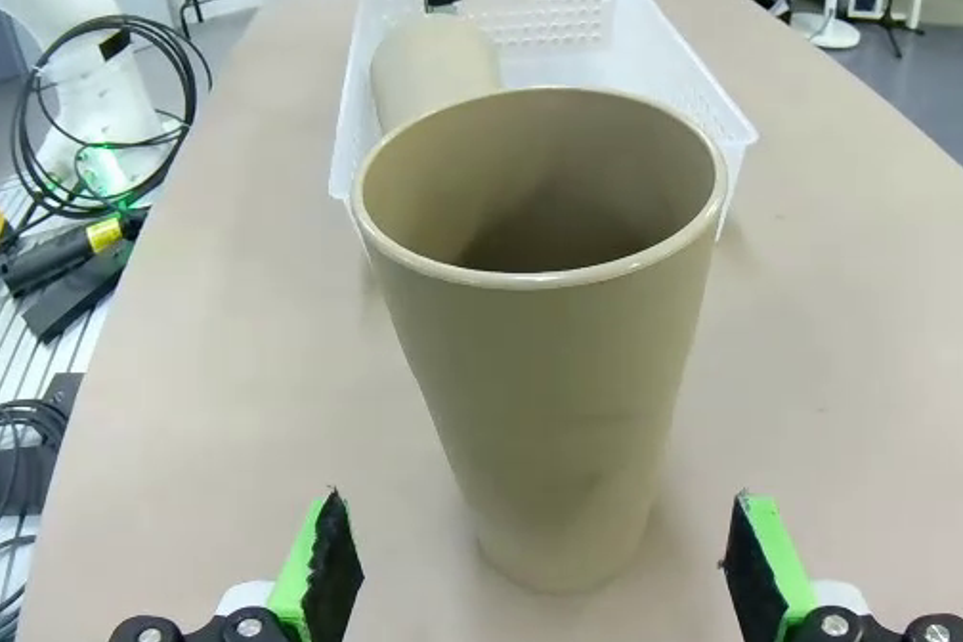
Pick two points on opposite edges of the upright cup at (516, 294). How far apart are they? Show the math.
Real size ≈ 13.0 cm
Edges: (470, 508), (562, 88)
Apparent size = √((562 - 470)² + (508 - 88)²) = 430 px
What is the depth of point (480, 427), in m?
0.166
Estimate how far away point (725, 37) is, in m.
0.625
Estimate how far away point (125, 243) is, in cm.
65.6
